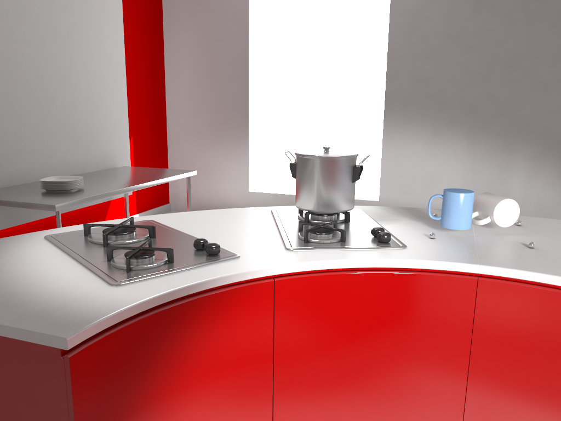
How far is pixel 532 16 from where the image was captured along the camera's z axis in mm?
4101

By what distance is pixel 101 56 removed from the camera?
3.94m

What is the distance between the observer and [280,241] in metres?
1.24

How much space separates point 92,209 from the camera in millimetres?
4418

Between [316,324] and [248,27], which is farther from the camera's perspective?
[248,27]

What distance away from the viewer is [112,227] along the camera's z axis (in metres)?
1.25

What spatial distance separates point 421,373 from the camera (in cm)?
115

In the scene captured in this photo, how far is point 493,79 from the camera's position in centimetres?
429

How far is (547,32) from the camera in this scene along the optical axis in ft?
13.4

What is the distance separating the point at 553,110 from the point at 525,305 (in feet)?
12.4

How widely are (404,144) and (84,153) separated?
286 cm

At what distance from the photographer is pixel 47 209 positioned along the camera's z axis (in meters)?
2.62

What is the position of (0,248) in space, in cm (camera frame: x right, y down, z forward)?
(-66, 9, 114)

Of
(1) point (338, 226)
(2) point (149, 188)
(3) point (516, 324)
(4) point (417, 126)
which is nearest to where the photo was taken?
(3) point (516, 324)

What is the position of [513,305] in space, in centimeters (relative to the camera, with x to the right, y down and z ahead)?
(51, 21, 106)

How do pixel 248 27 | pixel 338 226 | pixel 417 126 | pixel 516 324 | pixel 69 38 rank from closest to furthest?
pixel 516 324 < pixel 338 226 < pixel 69 38 < pixel 417 126 < pixel 248 27

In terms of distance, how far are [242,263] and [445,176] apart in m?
3.91

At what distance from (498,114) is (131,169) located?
323 cm

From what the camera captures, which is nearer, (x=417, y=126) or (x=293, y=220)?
(x=293, y=220)

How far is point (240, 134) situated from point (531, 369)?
4392 millimetres

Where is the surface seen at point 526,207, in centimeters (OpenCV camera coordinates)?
(223, -3, 441)

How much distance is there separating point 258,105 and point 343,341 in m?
4.46

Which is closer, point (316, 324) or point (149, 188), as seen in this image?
point (316, 324)
